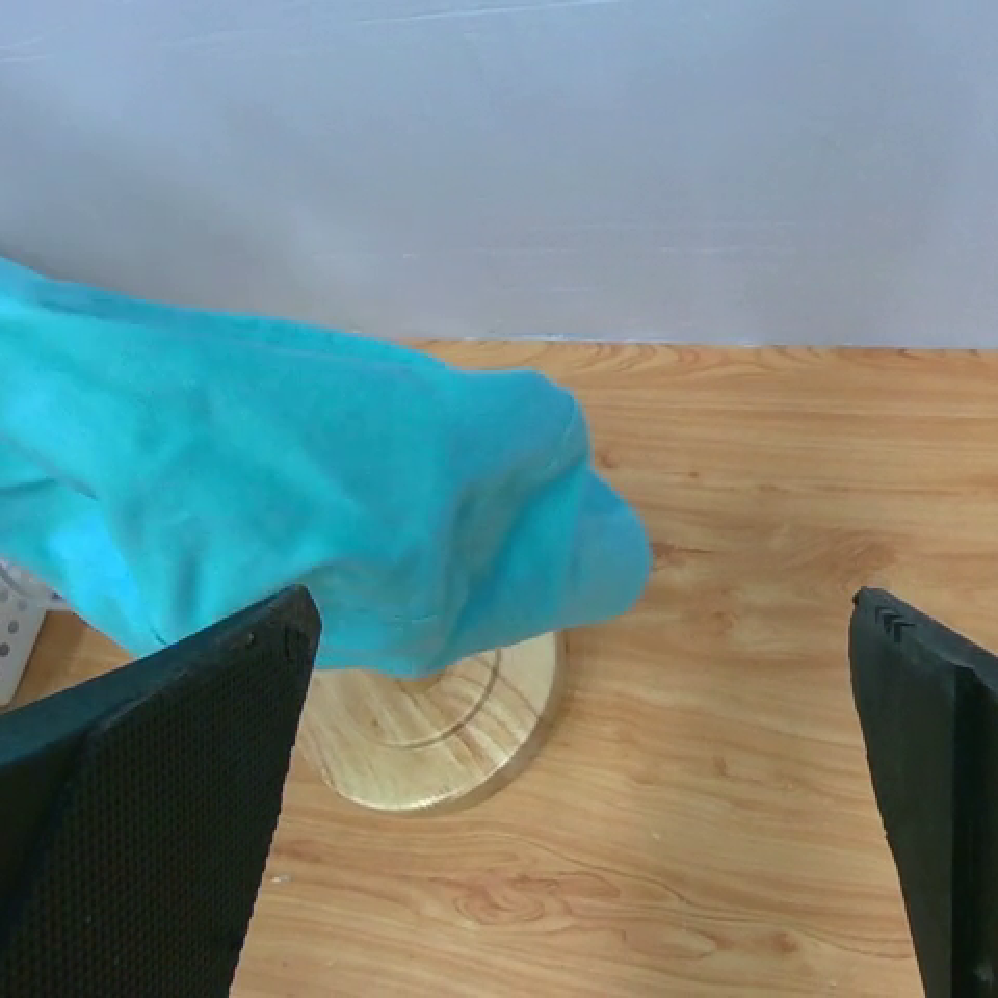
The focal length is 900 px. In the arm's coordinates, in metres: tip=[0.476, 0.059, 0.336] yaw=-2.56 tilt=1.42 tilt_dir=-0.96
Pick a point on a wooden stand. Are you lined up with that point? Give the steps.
Wooden stand: pixel (416, 743)
Where the gripper would land, going straight down: (746, 887)
Offset right in the picture ~ -0.162 m
Offset up in the picture ~ 0.069 m
Picture right, in the arm's axes = (cos(yaw), sin(yaw)) = (cos(-2.56), sin(-2.56)) = (-0.836, -0.549)
Picture up, in the arm's axes = (-sin(yaw), cos(yaw)) = (0.549, -0.836)
Move = offset right * picture right + offset up * picture up = -0.162 * (-0.836, -0.549) + 0.069 * (0.549, -0.836) = (0.173, 0.031) m
Goal = tip + move = (0.476, 0.059) + (0.173, 0.031) = (0.649, 0.090) m
Distance to move = sqrt(0.173**2 + 0.031**2) = 0.176 m
Lined up (within 0.02 m)? 0.176 >= 0.02, so no
